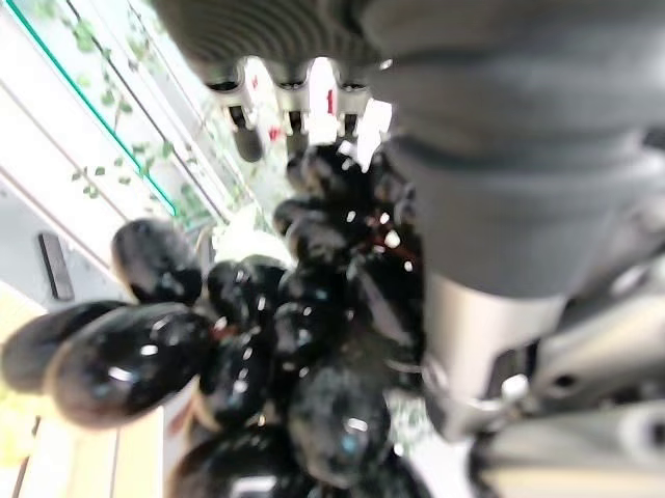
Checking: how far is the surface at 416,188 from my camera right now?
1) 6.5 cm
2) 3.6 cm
1) 6.5 cm

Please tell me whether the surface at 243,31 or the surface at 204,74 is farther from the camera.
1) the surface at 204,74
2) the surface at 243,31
1) the surface at 204,74

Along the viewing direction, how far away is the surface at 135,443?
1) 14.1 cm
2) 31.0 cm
2) 31.0 cm

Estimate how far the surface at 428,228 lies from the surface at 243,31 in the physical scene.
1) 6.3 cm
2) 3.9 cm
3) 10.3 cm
1) 6.3 cm

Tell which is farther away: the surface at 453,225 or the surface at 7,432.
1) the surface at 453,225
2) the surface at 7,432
2) the surface at 7,432

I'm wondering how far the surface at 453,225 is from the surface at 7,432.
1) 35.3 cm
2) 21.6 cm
1) 35.3 cm

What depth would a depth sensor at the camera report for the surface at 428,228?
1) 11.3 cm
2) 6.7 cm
2) 6.7 cm

